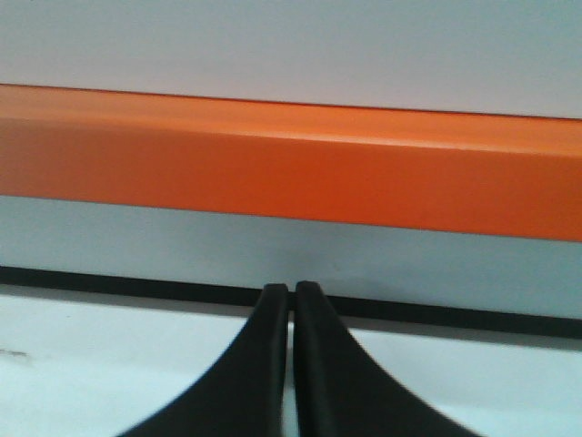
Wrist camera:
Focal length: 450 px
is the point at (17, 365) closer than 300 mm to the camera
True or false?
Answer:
True.
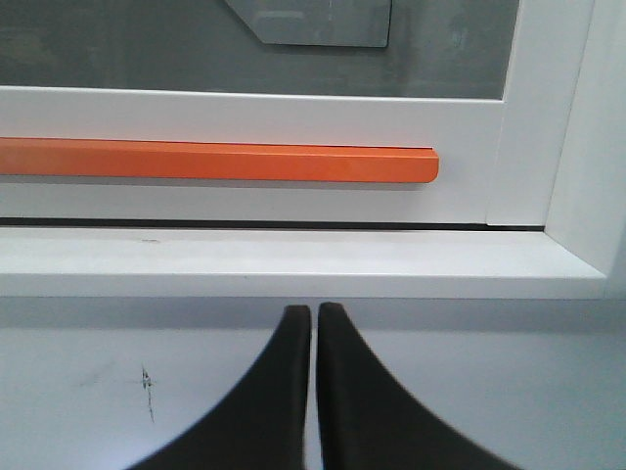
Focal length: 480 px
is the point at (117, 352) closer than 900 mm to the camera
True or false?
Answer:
True.
